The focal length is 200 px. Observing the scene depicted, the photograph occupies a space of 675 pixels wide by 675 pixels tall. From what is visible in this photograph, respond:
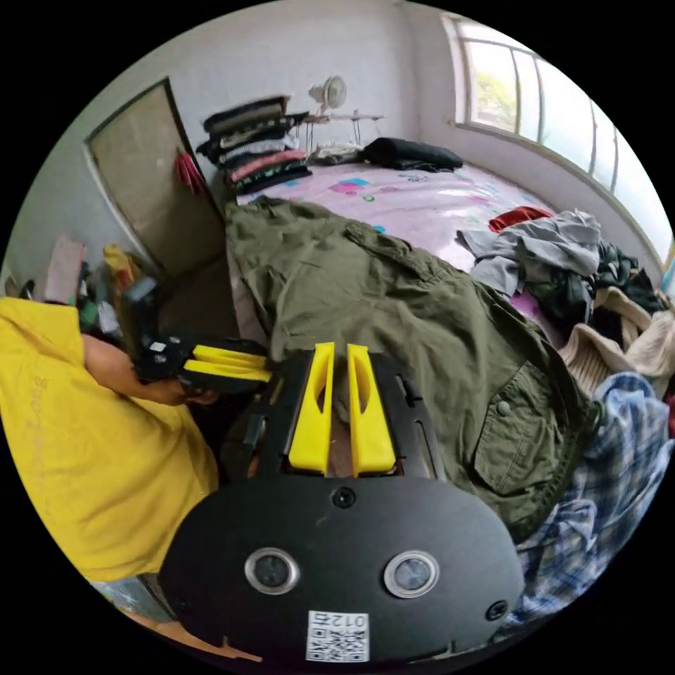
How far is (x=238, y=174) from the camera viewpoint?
0.664m

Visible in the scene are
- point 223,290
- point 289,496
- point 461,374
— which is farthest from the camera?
point 223,290

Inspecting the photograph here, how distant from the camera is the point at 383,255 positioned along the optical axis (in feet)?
1.090

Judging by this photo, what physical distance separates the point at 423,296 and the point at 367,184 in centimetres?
70.3

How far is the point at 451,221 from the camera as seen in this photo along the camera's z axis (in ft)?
1.479

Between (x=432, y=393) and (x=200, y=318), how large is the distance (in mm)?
1751

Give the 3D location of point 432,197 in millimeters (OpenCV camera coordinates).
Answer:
(353, -523, 554)

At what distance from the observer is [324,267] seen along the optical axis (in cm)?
32.1

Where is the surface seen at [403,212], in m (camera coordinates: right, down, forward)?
(0.197, -0.373, 0.479)

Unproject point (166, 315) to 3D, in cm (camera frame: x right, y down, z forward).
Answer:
(-166.3, -26.8, 152.3)

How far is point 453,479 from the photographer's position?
0.149 meters

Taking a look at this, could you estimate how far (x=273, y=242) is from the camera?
40.0 centimetres

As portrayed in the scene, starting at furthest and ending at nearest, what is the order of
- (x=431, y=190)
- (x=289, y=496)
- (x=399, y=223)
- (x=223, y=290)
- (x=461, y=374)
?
(x=223, y=290)
(x=431, y=190)
(x=399, y=223)
(x=461, y=374)
(x=289, y=496)

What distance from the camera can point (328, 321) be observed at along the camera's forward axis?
0.261m

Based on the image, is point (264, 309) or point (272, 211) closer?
point (264, 309)

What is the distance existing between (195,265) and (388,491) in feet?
8.288

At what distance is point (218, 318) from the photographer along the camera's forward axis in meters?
1.379

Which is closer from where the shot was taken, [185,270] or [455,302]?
[455,302]

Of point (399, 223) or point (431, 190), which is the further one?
point (431, 190)

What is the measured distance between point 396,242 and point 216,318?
148.3 cm

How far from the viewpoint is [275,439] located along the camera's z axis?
0.064 metres

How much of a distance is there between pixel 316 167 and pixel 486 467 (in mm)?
1515

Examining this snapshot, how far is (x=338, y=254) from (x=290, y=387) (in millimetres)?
315
